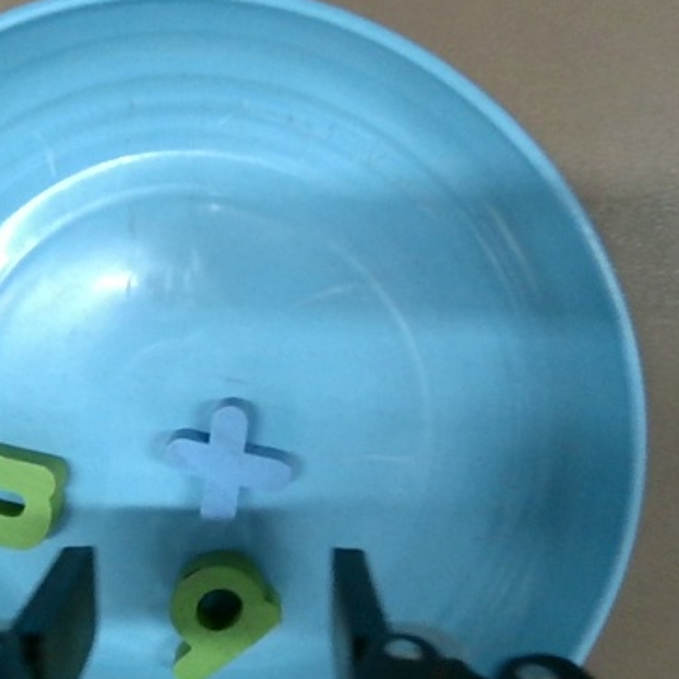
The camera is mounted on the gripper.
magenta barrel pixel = not in this picture
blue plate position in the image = <196, 127>
